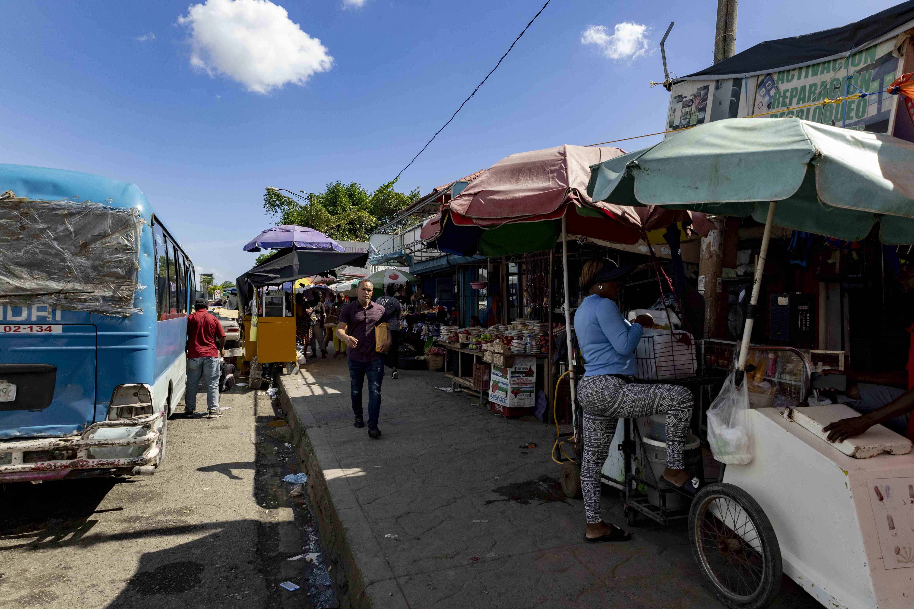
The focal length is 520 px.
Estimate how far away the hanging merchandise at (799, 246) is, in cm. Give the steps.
Endpoints: (804, 231), (796, 264)
Actual span ≈ 34.7 cm
Span in the image = √((804 - 796)² + (264 - 231)²) = 34 px
Depth = focal length · actual span / span in the image = 520 · 34.7 / 34 = 530.7 cm
